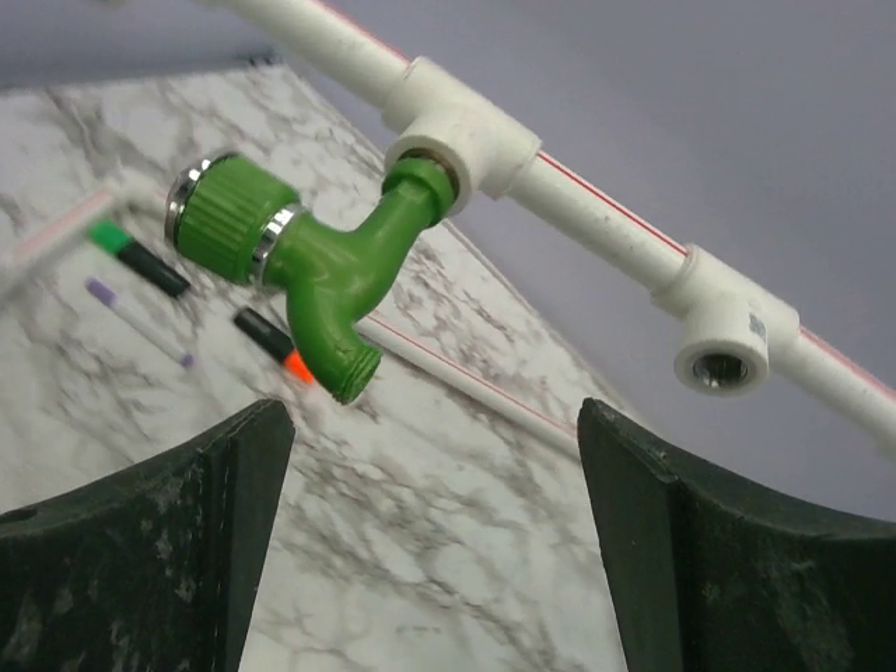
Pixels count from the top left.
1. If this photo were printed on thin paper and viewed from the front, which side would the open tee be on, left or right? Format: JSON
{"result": "right"}
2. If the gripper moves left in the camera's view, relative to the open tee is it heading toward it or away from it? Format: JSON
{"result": "away from it"}
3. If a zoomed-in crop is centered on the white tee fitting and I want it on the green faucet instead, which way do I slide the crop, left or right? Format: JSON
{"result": "left"}
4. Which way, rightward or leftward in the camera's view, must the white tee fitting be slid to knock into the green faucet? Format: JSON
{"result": "leftward"}
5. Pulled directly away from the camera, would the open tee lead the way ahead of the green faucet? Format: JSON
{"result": "yes"}
